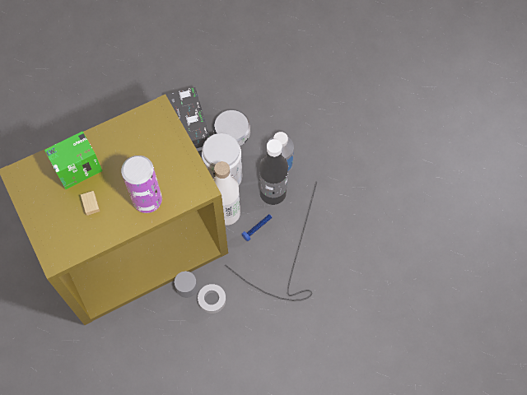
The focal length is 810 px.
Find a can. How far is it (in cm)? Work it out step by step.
Location: (142, 183)
Edges: (127, 189), (156, 179)
Size in the image = sqrt((156 - 127)**2 + (189 - 179)**2) = 31 px
True size ~ 5.1 cm
Distance from the camera = focal length * true size / size in the image = 810 * 5.1 / 31 = 133.3 cm
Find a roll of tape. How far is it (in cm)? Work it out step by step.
Location: (207, 291)
Edges: (211, 284), (211, 313)
Size in the image = 313 - 284 = 29 px
True size ~ 6.1 cm
Distance from the camera = focal length * true size / size in the image = 810 * 6.1 / 29 = 170.4 cm
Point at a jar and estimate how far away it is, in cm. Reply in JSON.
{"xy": [222, 152], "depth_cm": 170.6}
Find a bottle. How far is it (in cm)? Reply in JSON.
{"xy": [227, 192], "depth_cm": 164.9}
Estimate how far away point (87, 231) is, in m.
1.440
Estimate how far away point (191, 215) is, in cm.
178.2
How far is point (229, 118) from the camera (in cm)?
185.8
